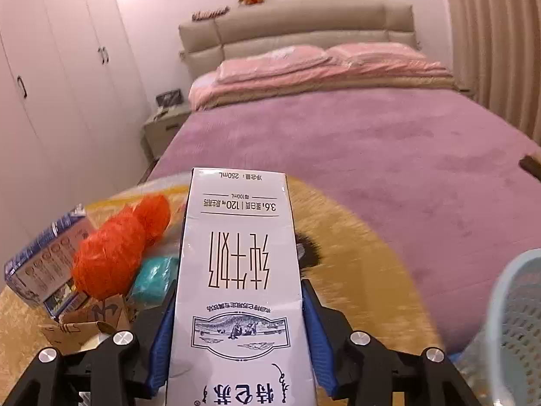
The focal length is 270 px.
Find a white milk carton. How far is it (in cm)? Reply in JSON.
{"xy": [239, 296], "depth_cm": 10.0}
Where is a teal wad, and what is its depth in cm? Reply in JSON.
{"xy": [153, 283], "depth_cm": 21.9}
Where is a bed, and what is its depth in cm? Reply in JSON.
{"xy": [373, 149], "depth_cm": 72.0}
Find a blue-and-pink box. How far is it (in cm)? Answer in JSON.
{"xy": [45, 262], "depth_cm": 23.4}
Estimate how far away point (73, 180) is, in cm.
127.0
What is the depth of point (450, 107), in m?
0.94
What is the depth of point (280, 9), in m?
1.48
